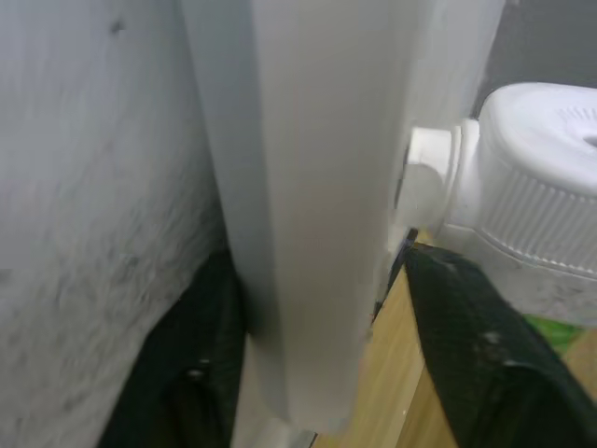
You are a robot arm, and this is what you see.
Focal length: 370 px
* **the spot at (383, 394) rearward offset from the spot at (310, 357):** 216 mm
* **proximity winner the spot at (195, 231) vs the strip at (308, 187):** the strip at (308, 187)
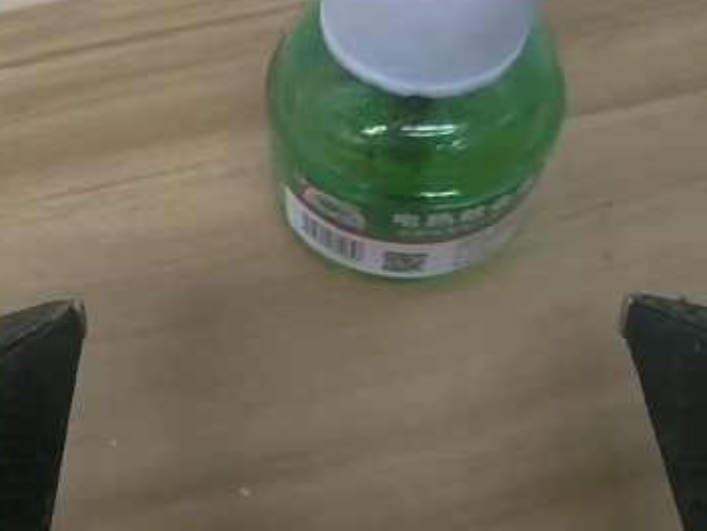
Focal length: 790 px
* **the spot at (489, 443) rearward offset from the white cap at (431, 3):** 32 mm
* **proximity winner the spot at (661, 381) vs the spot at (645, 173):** the spot at (661, 381)
